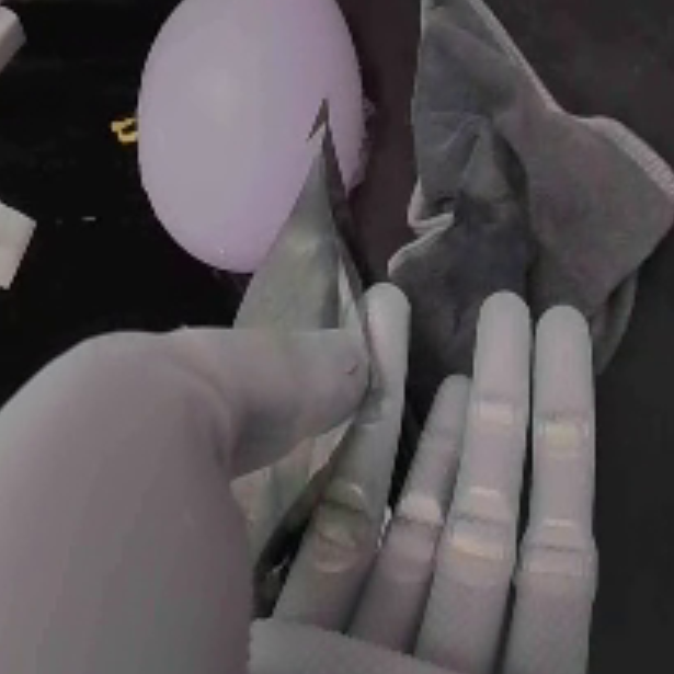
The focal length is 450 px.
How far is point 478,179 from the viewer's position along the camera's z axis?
18.4 centimetres

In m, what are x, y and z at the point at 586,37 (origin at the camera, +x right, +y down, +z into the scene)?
(0.105, -0.099, 0.159)

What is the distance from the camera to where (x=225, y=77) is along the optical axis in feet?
0.776

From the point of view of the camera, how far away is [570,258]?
151mm

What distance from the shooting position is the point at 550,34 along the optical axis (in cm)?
17.4

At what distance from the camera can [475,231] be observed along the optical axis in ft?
0.615

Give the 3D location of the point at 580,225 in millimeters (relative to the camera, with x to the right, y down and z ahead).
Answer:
(85, -32, 145)

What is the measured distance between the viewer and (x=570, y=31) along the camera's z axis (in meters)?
0.165

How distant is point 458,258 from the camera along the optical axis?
19.7 cm

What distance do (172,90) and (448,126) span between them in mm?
158

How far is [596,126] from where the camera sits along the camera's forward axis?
14.1 cm

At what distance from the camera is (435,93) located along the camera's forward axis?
0.214 metres

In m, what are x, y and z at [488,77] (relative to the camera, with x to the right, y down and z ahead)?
(0.069, -0.092, 0.185)
